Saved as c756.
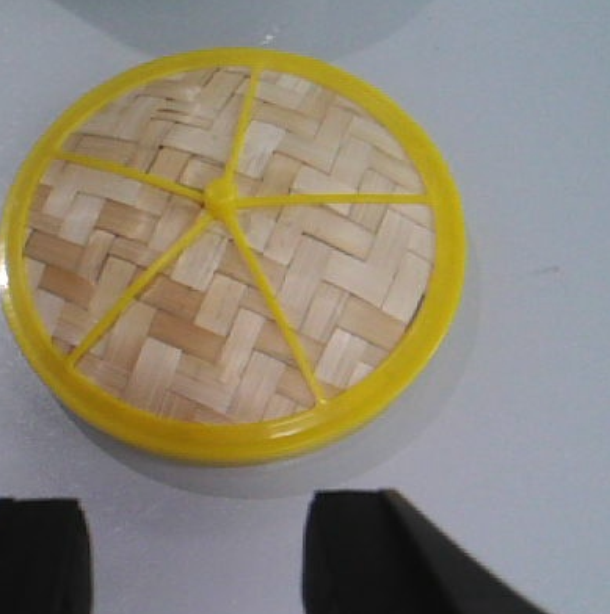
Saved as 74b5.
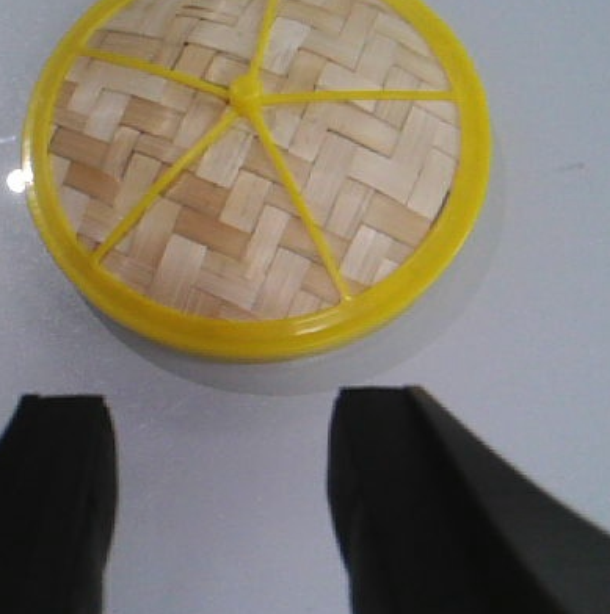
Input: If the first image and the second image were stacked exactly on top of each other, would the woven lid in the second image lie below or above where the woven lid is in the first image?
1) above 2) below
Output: 1
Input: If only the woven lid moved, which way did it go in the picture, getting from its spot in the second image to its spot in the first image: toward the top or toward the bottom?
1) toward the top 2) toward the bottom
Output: 2
